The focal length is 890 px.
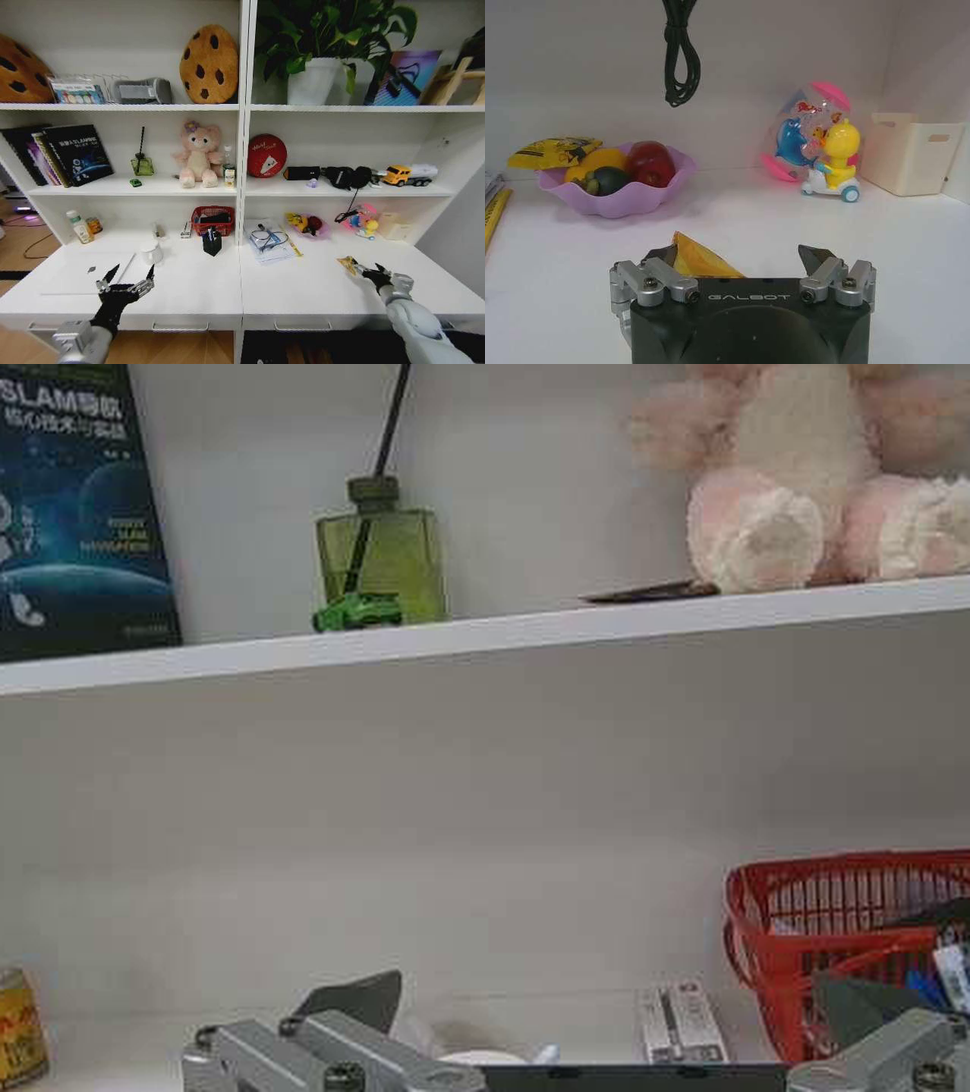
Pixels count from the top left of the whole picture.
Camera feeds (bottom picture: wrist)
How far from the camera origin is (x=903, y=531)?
1.678 ft

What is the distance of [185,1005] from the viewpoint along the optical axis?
0.858 m

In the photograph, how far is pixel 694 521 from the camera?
56.0 centimetres

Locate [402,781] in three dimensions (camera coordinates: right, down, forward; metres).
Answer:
(-0.072, 0.049, 0.788)

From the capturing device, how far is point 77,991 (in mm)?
875

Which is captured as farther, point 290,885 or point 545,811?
point 290,885

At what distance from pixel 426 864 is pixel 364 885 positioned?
62 mm

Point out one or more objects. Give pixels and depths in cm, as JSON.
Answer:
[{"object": "red basket", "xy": [895, 907], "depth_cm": 72.0}, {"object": "tiny green toy car", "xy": [357, 613], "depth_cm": 57.1}]

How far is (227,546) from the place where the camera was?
0.781 meters

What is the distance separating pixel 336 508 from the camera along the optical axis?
76.2 centimetres

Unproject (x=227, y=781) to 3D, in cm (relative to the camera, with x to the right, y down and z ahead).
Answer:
(-23.1, 5.0, 81.6)

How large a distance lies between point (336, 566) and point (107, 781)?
12.10 inches

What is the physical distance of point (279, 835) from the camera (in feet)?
2.676

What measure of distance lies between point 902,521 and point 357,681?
40.8 centimetres

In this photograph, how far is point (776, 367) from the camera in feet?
1.959

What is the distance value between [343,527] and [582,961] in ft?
1.397

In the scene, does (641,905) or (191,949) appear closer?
(641,905)
